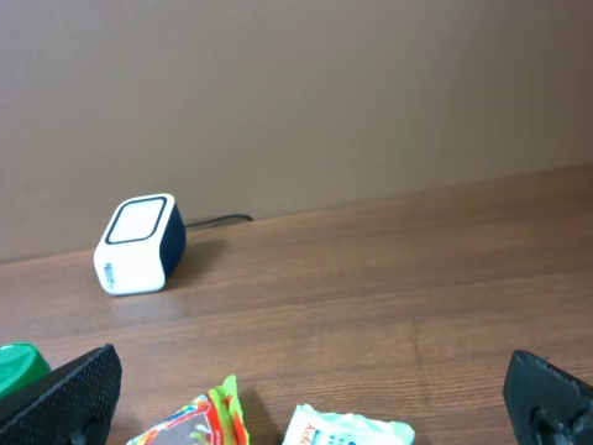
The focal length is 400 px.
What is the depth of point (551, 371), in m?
0.079
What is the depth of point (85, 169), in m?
0.614
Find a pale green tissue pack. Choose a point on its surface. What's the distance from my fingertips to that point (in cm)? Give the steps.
Where the fingertips would meet: at (311, 368), depth ≈ 9.5 cm
Pale green tissue pack: at (307, 424), depth ≈ 25.8 cm
Forward = object depth − fingertip depth = 25.8 − 9.5 = 16.3 cm
Right of the fingertips ≈ -0.3 cm
Down from the fingertips ≈ 9.7 cm
Distance = √(forward² + right² + down²) = √(16.3² + (-0.3)² + 9.7²) = 19.0 cm
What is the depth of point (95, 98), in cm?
56.4
